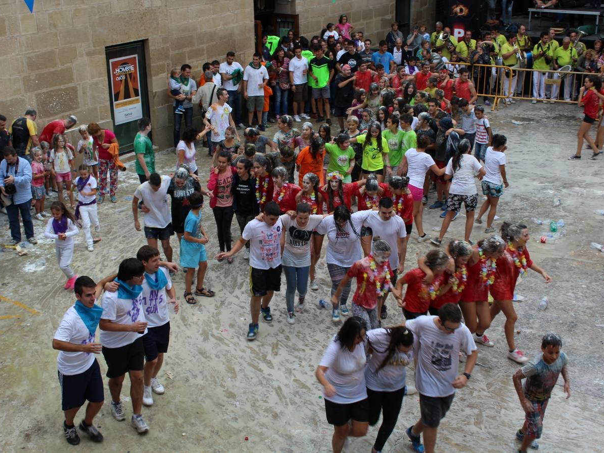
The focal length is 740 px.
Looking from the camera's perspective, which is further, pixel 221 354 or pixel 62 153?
pixel 62 153

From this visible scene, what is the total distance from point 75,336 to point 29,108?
6.86 meters

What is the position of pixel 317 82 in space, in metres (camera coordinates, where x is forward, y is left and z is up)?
(16.03, -0.33, 3.12)

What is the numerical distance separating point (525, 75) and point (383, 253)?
40.2ft

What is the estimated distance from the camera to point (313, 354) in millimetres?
7777

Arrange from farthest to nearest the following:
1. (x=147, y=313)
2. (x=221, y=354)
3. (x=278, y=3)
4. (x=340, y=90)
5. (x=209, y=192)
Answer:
(x=278, y=3) > (x=340, y=90) > (x=209, y=192) > (x=221, y=354) > (x=147, y=313)

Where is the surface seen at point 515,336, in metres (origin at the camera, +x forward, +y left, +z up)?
(8.20, -2.37, -1.22)

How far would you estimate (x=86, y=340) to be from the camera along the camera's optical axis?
19.5 ft

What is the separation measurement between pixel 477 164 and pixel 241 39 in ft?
25.2

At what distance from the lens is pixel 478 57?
17.5 m

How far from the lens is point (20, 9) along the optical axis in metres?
11.4

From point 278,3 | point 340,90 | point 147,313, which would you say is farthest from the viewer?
point 278,3

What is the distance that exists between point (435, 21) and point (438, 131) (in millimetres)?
13017

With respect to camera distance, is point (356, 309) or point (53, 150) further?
point (53, 150)

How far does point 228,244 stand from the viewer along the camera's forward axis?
9.71m

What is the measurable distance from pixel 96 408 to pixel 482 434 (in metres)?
3.38

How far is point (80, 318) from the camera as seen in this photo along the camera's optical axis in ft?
19.2

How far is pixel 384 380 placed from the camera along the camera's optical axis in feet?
19.0

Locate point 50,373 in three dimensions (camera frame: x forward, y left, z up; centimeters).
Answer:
(734, 249, -145)

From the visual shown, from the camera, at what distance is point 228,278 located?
30.5 feet

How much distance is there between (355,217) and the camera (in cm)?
792

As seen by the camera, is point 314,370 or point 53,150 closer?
point 314,370

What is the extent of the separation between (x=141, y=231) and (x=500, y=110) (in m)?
9.66
